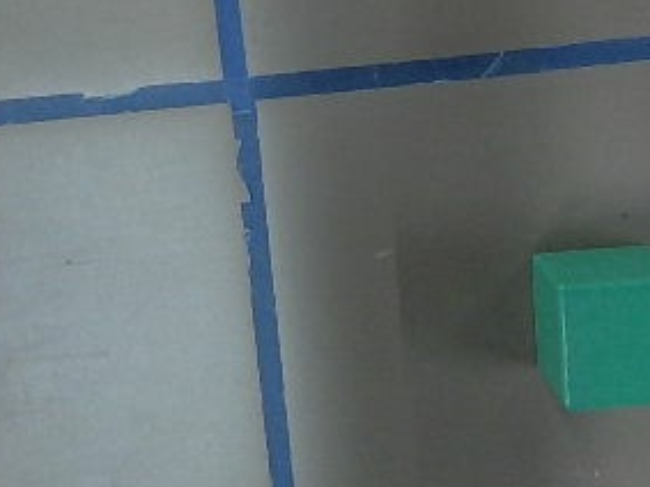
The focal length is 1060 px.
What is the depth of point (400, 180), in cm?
43.9
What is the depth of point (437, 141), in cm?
43.7
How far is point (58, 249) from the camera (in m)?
0.44
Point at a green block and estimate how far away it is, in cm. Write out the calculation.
Position in the image: (614, 308)
Edge pixels: (608, 248), (620, 406)
Span in pixels = √((620 - 608)² + (406 - 248)²) = 158 px
Real span ≈ 6.3 cm
Depth = focal length · real span / span in pixels = 1060 · 6.3 / 158 = 42.3 cm
